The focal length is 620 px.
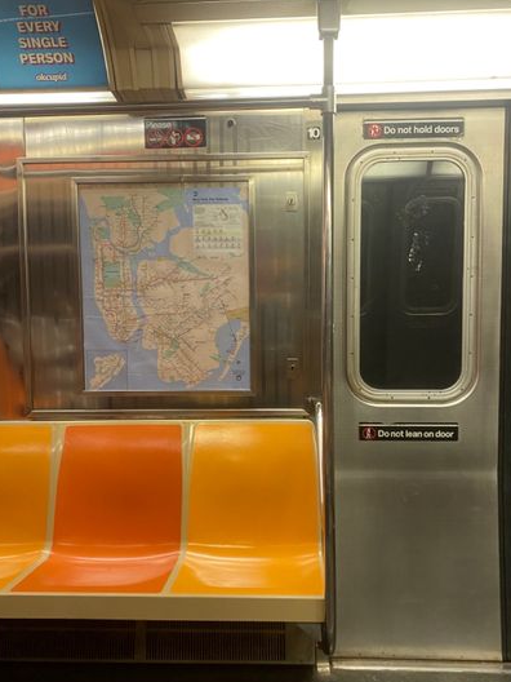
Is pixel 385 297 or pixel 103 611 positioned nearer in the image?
pixel 103 611

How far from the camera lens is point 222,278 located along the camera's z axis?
3.05m

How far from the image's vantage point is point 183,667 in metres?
2.96

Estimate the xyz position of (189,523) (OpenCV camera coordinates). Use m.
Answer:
(-0.31, 0.85, 2.86)

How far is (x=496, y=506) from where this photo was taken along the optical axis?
3.05 meters

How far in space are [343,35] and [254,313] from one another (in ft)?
4.19

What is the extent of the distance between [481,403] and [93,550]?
1.99 meters

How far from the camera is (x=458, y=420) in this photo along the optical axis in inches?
120

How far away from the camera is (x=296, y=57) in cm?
272

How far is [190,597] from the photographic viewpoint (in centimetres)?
226

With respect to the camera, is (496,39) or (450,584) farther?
(450,584)

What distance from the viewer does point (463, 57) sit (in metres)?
2.70

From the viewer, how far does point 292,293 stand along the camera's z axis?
304 centimetres

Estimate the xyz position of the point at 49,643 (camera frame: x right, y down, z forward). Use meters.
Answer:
(-1.02, 1.49, 3.05)

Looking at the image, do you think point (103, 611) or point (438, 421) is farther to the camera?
point (438, 421)

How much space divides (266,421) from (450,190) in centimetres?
143

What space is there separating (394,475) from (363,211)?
1316 mm

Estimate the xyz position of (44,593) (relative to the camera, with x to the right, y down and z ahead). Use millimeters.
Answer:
(-787, 941, 2304)

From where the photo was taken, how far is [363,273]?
3044mm

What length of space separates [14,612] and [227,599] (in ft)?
2.62

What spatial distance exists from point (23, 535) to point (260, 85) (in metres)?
2.37
